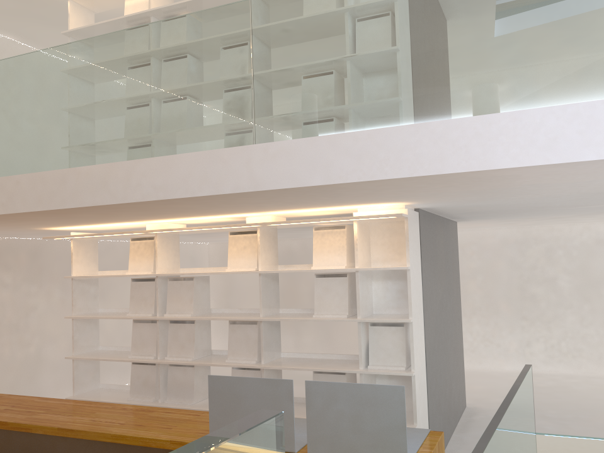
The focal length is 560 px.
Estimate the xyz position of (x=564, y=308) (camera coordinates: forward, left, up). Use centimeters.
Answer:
(691, -325, -101)

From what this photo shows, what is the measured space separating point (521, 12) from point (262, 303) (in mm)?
2503

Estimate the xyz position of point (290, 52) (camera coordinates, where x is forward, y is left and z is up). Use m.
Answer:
(2.71, 0.06, 0.84)

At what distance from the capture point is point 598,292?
6.77 metres

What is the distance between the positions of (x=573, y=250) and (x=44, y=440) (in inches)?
243

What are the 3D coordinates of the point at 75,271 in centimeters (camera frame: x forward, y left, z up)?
(471, 190, -38)

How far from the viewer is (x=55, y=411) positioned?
3.47m

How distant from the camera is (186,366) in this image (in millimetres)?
4264

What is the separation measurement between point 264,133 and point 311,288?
5685 mm

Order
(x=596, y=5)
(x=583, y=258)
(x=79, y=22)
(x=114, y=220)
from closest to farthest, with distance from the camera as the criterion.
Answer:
(x=596, y=5) → (x=114, y=220) → (x=79, y=22) → (x=583, y=258)

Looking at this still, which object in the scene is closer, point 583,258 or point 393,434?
point 393,434

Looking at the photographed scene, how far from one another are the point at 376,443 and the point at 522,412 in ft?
2.37

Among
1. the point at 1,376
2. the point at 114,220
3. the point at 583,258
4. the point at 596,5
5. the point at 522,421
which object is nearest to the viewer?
the point at 522,421

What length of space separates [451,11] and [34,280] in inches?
202

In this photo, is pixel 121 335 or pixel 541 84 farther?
pixel 121 335

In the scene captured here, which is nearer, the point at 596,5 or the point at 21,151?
the point at 596,5

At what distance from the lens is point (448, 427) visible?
4.47 m

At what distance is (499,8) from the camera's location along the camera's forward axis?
2.33 meters

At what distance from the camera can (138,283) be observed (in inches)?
176

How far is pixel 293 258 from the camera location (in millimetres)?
8384

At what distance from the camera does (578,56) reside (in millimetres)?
2206

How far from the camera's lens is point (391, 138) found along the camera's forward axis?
7.80 ft

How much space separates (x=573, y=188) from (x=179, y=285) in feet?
9.24
